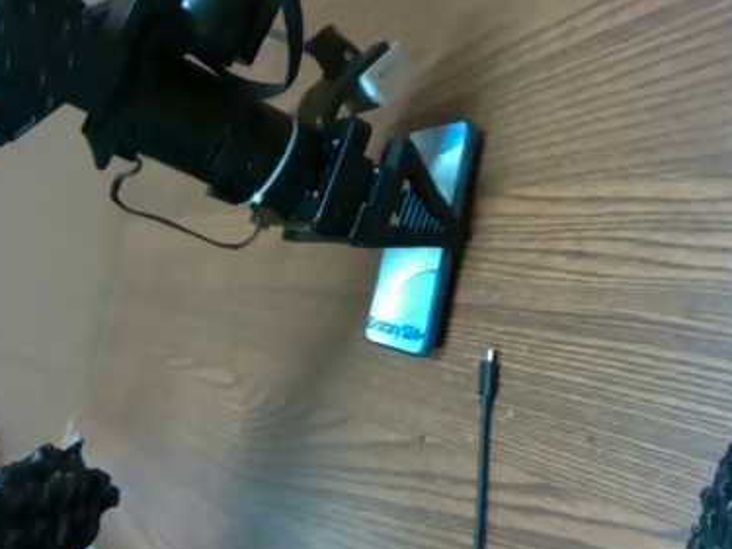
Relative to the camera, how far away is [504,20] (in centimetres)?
42.4

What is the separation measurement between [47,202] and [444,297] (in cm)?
75.4

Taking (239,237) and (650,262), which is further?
(239,237)

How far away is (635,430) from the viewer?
298 millimetres

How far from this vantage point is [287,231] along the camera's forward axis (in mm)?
414

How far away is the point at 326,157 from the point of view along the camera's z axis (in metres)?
0.36

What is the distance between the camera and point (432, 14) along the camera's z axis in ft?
1.61

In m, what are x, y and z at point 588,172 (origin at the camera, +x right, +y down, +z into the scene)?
(0.125, -0.057, 0.347)

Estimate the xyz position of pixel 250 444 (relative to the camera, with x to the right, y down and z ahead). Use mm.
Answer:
(-101, 150, 573)

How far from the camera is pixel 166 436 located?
2.357 feet

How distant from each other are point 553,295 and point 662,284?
0.06 meters

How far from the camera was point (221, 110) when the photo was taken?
0.33 metres

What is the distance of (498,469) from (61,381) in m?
0.80

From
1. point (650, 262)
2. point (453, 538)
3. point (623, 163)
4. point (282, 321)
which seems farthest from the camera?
point (282, 321)

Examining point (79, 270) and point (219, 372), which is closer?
point (219, 372)

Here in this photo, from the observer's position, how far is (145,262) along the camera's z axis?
2.916ft

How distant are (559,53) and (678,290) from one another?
0.559ft

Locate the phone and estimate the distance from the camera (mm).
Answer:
[410,311], 408 mm
